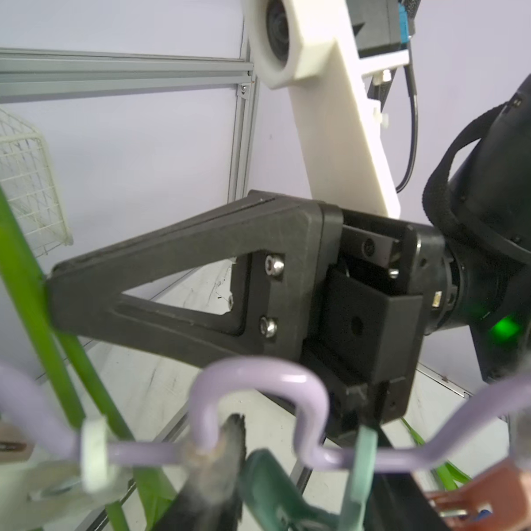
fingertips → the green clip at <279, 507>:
0.9 inches
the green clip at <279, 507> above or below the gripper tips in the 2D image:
below
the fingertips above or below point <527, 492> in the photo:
above
